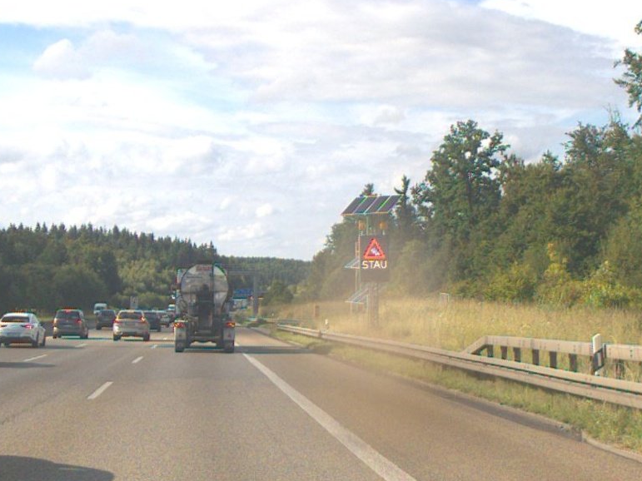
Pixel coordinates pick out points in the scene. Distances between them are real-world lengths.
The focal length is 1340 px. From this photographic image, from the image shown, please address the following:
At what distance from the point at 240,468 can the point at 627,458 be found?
4551 millimetres

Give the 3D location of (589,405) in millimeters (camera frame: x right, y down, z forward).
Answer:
(3831, 2253, 19441)

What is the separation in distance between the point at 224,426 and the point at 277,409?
140 inches

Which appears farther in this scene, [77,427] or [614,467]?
[77,427]

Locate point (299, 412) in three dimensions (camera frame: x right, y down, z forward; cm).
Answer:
(-37, 275, 2253)

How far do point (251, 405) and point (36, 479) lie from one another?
11507mm

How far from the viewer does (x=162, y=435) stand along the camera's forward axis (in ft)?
58.8

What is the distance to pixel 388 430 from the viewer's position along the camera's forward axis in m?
19.0

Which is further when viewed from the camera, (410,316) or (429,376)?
(410,316)

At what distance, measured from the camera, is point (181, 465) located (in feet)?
47.1

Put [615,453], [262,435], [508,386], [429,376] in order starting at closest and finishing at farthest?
[615,453] → [262,435] → [508,386] → [429,376]

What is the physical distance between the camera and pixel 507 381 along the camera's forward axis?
26.0m

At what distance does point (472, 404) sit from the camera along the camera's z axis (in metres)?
25.4

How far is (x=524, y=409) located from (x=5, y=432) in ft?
29.5

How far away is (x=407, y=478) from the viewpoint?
13364mm

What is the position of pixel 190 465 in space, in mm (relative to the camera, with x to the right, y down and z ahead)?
(-1396, 2299, 14277)

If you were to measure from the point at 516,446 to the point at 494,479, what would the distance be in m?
3.85

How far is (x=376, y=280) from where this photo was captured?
205 feet

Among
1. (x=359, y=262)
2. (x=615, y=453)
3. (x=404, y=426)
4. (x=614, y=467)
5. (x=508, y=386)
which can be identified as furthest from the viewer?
(x=359, y=262)

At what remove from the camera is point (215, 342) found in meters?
53.9

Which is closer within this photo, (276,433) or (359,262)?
(276,433)

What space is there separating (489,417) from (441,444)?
4877 millimetres

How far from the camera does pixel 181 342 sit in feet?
175
